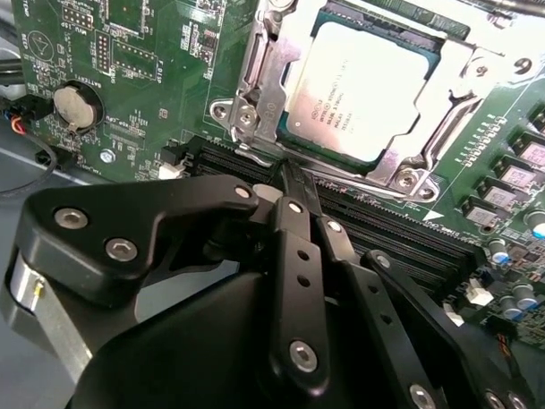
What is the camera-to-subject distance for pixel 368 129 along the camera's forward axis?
0.134 meters

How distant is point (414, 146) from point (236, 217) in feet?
0.244

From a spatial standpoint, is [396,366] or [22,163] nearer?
[396,366]

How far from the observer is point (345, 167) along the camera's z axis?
151 millimetres

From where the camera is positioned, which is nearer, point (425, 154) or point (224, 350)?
point (224, 350)

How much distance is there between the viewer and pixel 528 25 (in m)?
0.109

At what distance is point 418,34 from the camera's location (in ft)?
0.375

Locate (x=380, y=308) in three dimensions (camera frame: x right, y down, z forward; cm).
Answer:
(2.7, 2.6, 9.0)

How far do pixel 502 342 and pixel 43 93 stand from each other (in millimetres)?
259

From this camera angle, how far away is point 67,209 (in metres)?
0.075

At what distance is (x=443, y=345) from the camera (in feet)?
0.309

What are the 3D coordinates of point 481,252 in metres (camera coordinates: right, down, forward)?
(0.094, 0.022, 0.160)

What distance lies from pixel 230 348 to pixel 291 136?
9.5cm

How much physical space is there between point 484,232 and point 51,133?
0.216 metres

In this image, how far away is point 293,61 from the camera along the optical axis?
126 mm

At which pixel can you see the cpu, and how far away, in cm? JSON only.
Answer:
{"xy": [363, 88], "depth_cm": 12.5}

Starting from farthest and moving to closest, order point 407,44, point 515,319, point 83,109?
1. point 515,319
2. point 83,109
3. point 407,44

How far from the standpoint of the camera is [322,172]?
6.08 inches
